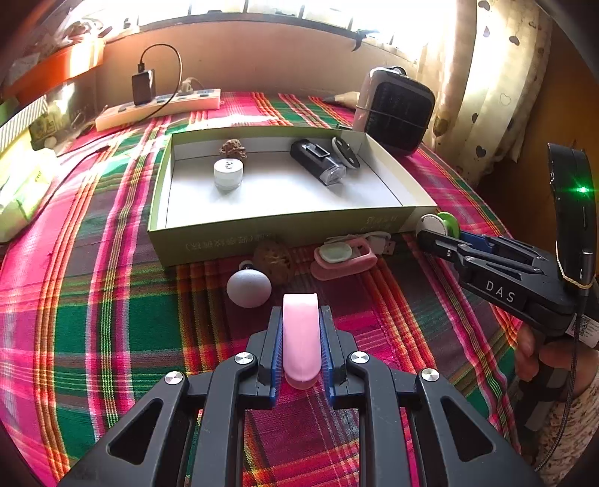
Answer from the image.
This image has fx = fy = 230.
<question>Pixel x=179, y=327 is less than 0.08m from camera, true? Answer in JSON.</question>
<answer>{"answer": false}</answer>
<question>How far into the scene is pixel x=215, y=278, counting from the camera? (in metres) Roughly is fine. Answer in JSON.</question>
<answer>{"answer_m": 0.14}</answer>
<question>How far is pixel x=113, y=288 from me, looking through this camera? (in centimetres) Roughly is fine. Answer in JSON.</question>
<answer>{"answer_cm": 12}</answer>
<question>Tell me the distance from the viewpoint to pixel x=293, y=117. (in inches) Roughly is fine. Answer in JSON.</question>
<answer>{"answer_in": 14}</answer>
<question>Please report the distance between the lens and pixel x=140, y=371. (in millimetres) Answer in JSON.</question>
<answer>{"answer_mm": 98}</answer>
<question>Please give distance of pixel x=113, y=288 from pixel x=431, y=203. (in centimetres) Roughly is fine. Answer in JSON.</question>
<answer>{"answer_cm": 28}</answer>
